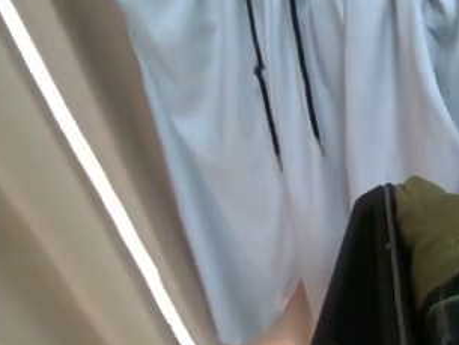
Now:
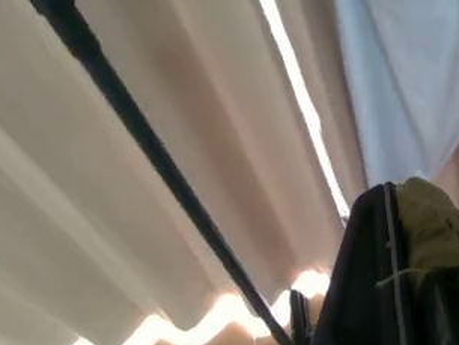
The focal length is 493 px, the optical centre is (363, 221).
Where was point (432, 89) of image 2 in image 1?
[265, 243]
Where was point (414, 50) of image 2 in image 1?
[244, 212]
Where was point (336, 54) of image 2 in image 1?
[171, 210]
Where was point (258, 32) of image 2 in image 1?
[86, 195]
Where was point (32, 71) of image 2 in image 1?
out of view
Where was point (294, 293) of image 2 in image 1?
out of view
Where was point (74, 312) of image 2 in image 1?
out of view
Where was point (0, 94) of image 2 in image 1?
out of view
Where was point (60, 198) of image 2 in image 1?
out of view
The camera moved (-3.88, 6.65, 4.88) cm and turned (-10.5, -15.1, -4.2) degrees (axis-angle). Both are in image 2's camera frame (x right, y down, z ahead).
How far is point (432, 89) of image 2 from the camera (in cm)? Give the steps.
Same point in image 1: (265, 243)
Lens distortion: small
Without the rotation = (265, 243) rotated by (10.5, 15.1, 4.2) degrees = (398, 150)
Shift in y = 150 − 89 = 61 px
Pixels from centre = 150 − 221 = -71 px
Depth = (focal length × move down − pixels from centre × move ahead) ÷ shift = (493 × 6.65 − (-71) × 4.88) ÷ 61 = (3278.45 − (-346.48)) ÷ 61 = 3624.93 ÷ 61 = 59.4 cm
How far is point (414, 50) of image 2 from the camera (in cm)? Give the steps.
Same point in image 1: (244, 212)
Lens distortion: small
Without the rotation = (244, 212) rotated by (10.5, 15.1, 4.2) degrees = (380, 117)
Shift in y = 117 − 50 = 67 px
Pixels from centre = 117 − 221 = -104 px
Depth = (focal length × move down − pixels from centre × move ahead) ÷ shift = (493 × 6.65 − (-104) × 4.88) ÷ 67 = (3278.45 − (-507.52)) ÷ 67 = 3785.97 ÷ 67 = 56.5 cm
